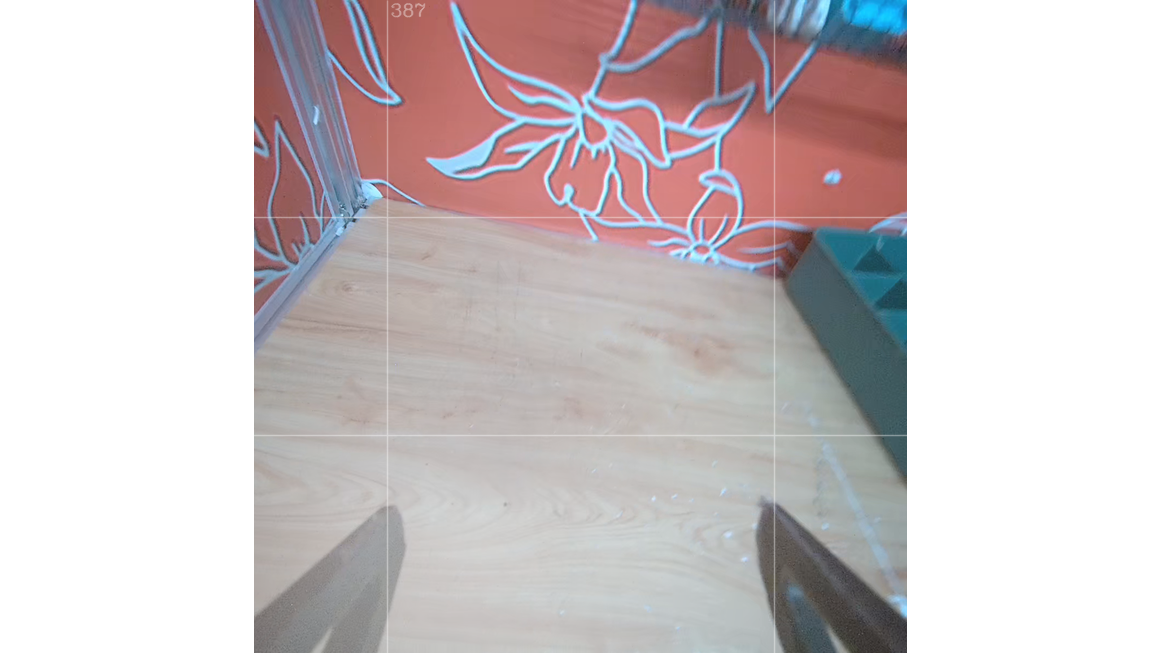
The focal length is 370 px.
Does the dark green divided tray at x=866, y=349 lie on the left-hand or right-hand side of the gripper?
right
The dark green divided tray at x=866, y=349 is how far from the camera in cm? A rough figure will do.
39 centimeters
